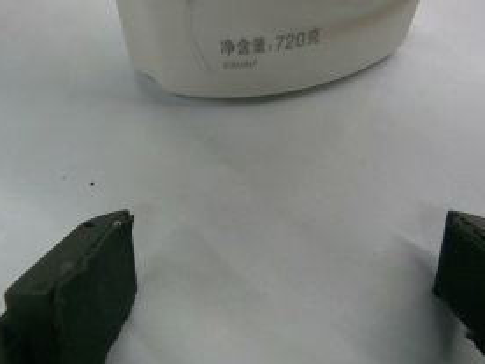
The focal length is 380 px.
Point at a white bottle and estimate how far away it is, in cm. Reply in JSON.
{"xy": [220, 48], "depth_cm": 10.8}
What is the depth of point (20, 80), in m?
0.137
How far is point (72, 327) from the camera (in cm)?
6.4
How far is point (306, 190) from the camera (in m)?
0.116
